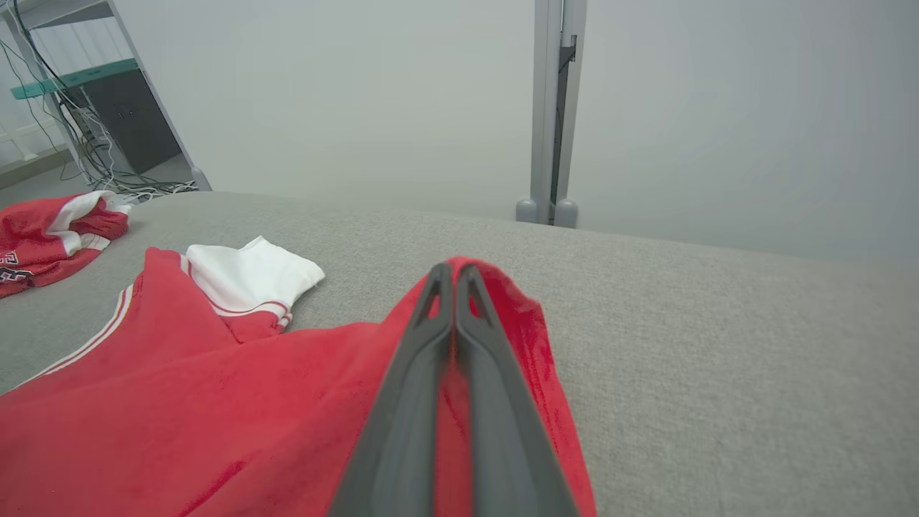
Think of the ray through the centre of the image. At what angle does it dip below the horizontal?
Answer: 34 deg
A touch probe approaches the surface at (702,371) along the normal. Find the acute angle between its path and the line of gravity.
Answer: 0 deg
